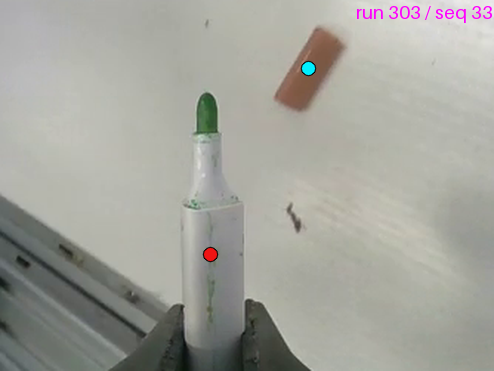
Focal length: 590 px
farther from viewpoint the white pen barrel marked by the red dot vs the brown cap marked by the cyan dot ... brown cap
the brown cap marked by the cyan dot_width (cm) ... 1.3
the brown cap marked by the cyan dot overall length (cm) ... 3.2
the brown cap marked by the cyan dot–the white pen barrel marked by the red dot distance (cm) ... 13.1
